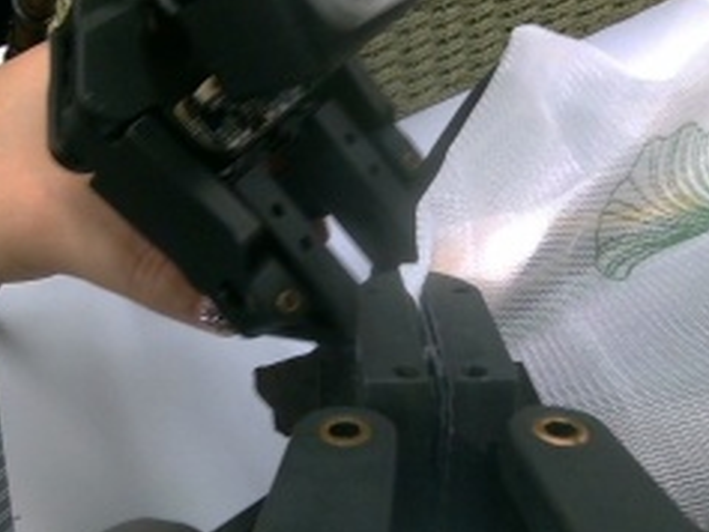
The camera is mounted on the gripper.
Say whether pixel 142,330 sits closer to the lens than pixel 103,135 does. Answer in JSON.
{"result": false}
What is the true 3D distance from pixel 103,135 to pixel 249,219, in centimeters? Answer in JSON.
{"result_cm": 3.4}
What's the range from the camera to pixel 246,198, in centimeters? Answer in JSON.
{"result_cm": 14.5}
